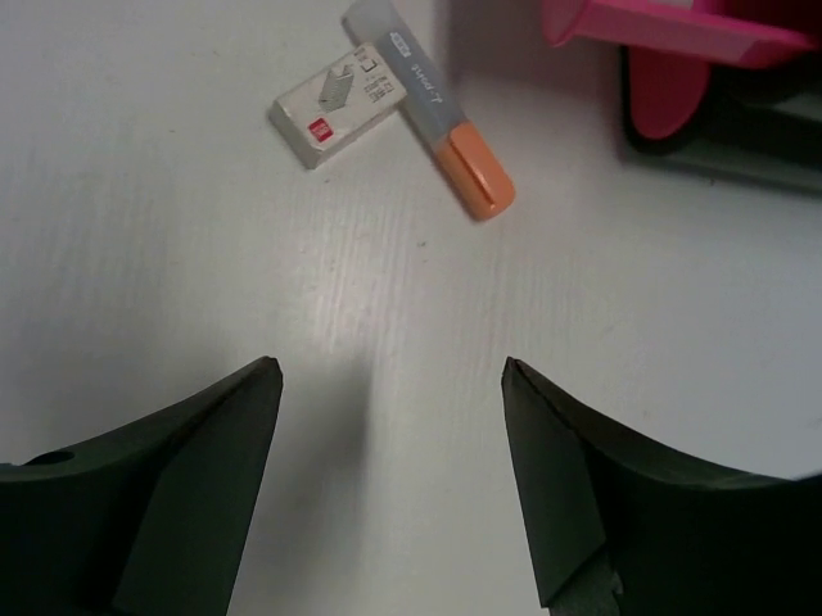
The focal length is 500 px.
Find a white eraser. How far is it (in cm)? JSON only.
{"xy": [326, 112], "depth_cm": 21.5}
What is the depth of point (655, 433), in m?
0.283
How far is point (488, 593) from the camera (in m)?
0.240
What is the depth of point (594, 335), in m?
0.273
